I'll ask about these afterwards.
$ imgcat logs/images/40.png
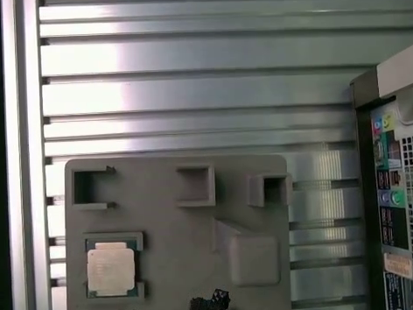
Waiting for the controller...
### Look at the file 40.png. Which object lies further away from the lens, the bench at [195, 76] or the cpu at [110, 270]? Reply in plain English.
Of the bench at [195, 76] and the cpu at [110, 270], the more remote from the camera is the bench.

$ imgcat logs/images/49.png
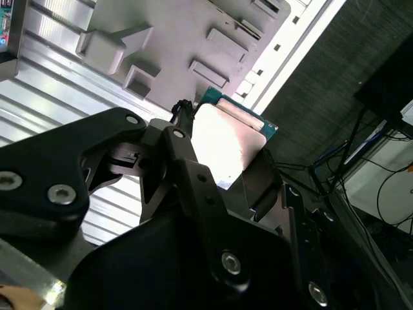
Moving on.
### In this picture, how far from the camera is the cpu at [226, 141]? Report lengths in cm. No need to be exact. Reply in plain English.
Looking through the camera, the cpu at [226, 141] is about 15 centimetres away.

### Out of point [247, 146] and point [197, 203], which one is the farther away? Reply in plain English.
Looking at point [247, 146] and point [197, 203], the one further back is point [247, 146].

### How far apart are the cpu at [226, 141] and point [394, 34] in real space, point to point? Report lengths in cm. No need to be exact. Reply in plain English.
In the real scene, the cpu at [226, 141] and point [394, 34] are separated by 131 centimetres, point to point.

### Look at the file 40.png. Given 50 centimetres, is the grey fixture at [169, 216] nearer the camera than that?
Yes.

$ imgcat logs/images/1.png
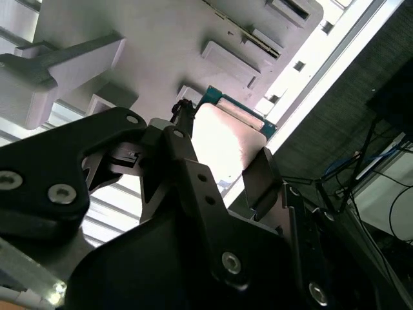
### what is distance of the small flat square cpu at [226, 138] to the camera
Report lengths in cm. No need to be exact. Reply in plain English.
The distance from the camera to the small flat square cpu at [226, 138] is 15 centimetres.

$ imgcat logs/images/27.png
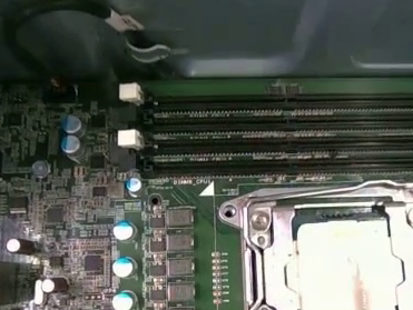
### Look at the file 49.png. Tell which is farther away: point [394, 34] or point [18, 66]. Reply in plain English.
Of point [394, 34] and point [18, 66], the more remote from the camera is point [394, 34].

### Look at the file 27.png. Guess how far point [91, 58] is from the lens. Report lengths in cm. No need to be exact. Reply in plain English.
The scene depth at point [91, 58] is 19 centimetres.

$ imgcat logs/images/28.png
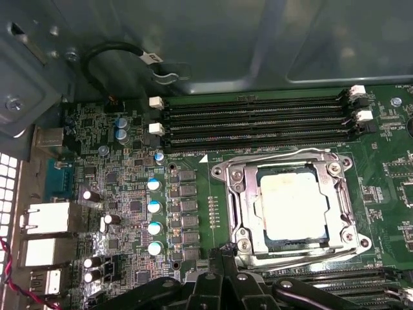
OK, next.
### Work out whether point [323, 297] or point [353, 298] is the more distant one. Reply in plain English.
When point [323, 297] and point [353, 298] are compared by camera distance, the farther is point [353, 298].

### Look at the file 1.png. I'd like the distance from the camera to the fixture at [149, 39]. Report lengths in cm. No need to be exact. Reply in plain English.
The photo places the fixture at [149, 39] at a depth of 24 centimetres.

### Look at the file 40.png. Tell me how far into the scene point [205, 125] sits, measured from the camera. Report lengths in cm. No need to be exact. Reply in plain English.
Measured from the camera, point [205, 125] is 35 centimetres away.

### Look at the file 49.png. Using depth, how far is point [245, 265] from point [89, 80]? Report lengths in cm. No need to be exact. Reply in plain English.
Straight-line distance, point [245, 265] to point [89, 80]: 40 centimetres.

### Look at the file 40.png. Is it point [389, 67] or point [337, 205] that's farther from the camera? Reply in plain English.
Out of point [389, 67] and point [337, 205], the one further from the camera is point [337, 205].

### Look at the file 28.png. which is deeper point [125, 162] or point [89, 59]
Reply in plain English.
Given point [125, 162] and point [89, 59], the farther one from the lens is point [125, 162].

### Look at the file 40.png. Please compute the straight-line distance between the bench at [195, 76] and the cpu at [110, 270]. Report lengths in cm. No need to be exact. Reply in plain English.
From the bench at [195, 76] to the cpu at [110, 270] it is 21 centimetres.

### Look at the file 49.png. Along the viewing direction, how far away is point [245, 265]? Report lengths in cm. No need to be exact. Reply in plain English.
The scene depth at point [245, 265] is 7 centimetres.

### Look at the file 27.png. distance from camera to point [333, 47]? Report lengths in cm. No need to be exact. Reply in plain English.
Point [333, 47] has a depth from the camera of 19 centimetres.

